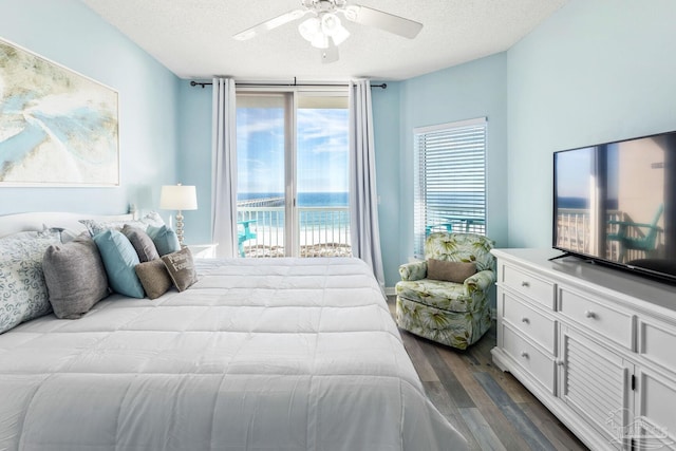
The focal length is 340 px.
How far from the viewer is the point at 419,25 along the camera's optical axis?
1907mm

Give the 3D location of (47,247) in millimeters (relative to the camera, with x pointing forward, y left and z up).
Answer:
(1727, 1476, -113)

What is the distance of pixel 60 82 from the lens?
2289 millimetres

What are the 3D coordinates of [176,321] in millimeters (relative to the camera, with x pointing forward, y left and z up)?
(1541, 729, -435)

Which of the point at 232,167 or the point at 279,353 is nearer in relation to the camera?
the point at 279,353

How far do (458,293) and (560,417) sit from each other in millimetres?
1137

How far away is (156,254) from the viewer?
217cm

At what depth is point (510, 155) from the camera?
3.52 metres

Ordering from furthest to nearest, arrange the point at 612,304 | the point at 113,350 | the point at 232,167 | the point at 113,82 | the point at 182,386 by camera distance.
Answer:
1. the point at 232,167
2. the point at 113,82
3. the point at 612,304
4. the point at 113,350
5. the point at 182,386

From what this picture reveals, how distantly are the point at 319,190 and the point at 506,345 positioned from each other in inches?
108

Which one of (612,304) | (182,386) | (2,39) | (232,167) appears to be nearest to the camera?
(182,386)

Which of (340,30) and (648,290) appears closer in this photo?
(648,290)

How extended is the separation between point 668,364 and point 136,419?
185 centimetres

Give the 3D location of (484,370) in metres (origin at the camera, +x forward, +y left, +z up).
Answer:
(2.52, -1.08, -1.07)

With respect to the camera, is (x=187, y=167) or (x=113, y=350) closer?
(x=113, y=350)

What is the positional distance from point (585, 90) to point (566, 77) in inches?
10.7

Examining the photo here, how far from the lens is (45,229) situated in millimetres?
1969

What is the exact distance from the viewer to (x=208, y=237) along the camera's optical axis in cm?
428

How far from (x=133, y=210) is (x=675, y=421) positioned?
3738mm

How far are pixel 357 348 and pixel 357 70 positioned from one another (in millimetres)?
3472

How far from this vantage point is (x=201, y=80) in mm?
4215

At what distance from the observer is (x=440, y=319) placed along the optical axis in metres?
2.86

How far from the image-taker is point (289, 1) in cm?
254
